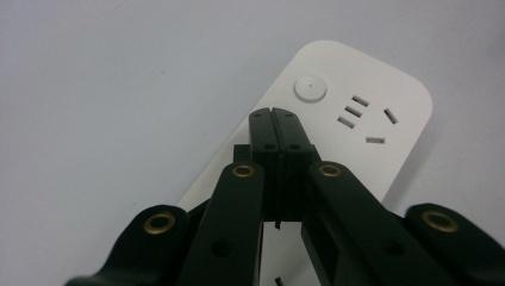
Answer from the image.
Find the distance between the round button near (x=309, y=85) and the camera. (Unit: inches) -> The camera is 4.8 in from the round button near (x=309, y=85).
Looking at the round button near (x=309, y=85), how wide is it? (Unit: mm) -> Around 14 mm across.
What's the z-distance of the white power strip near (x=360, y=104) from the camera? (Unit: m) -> The depth is 0.118 m.
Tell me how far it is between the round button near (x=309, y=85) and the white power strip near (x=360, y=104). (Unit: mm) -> Around 25 mm, point to point.
